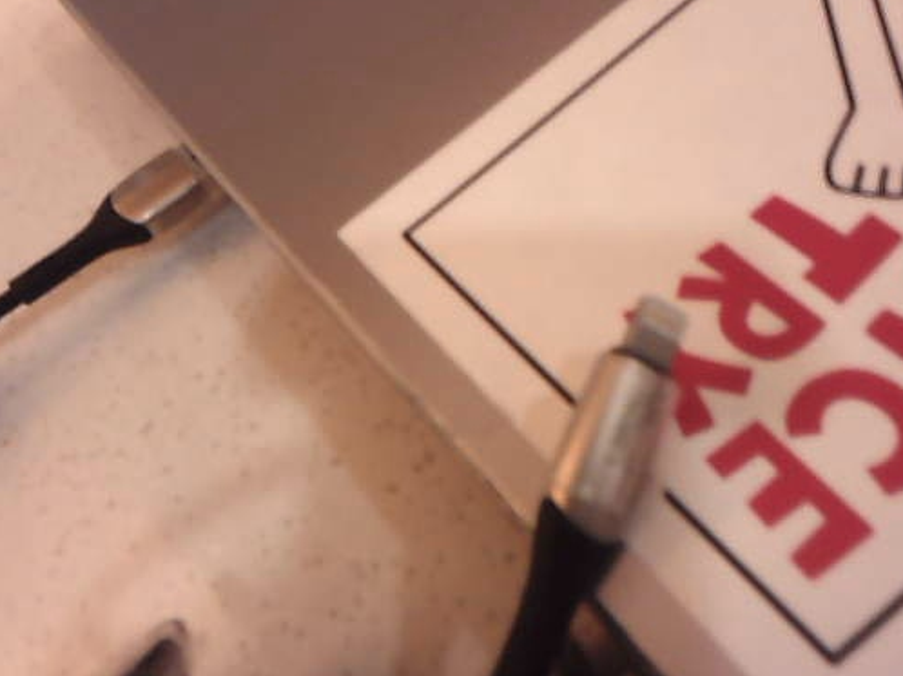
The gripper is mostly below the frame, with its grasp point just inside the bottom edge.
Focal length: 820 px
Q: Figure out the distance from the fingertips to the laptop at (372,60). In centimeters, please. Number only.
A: 9.8
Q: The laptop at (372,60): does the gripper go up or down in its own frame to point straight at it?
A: up
